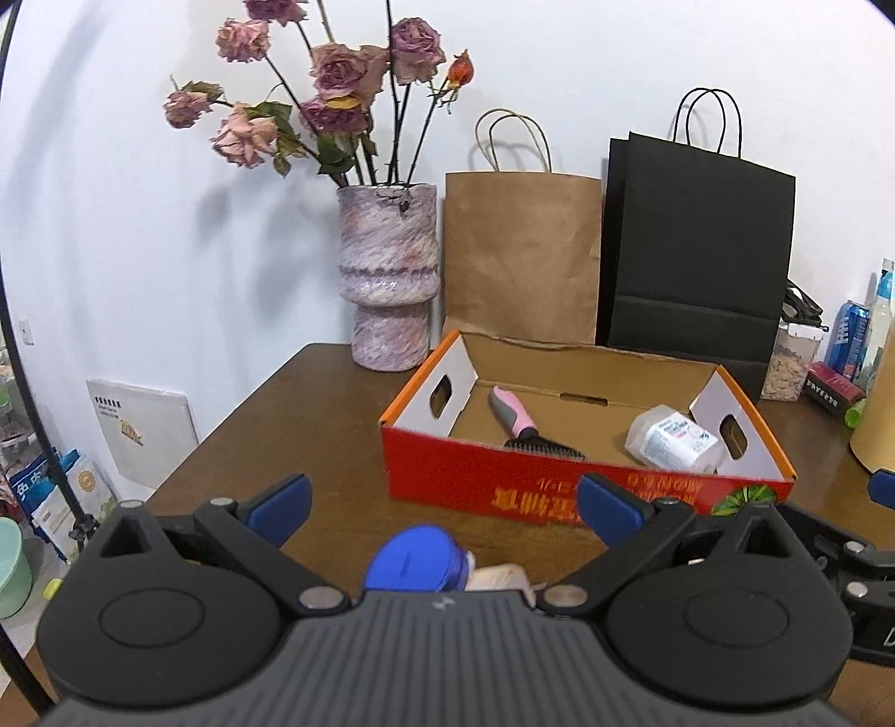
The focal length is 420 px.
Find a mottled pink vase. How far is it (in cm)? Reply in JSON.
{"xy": [390, 246], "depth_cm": 45.6}
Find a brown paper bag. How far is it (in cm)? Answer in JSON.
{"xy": [520, 233], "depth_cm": 48.8}
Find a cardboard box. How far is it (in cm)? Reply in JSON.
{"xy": [446, 458], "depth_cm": 28.8}
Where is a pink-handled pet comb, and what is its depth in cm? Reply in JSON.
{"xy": [508, 407], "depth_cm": 41.4}
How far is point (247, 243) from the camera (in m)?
0.608
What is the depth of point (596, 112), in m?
0.455
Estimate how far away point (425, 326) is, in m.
0.547
